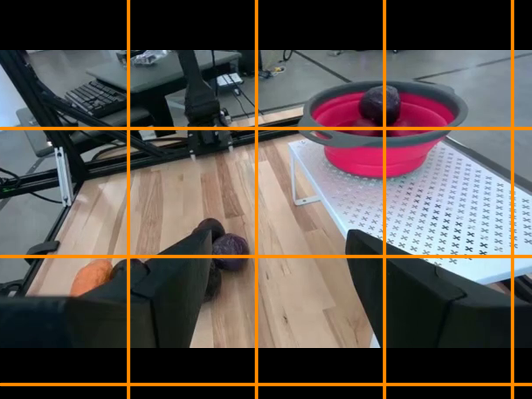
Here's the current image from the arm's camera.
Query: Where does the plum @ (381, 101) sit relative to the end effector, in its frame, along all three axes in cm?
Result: 17.5 centimeters to the right, 3.4 centimeters up and 33.2 centimeters forward
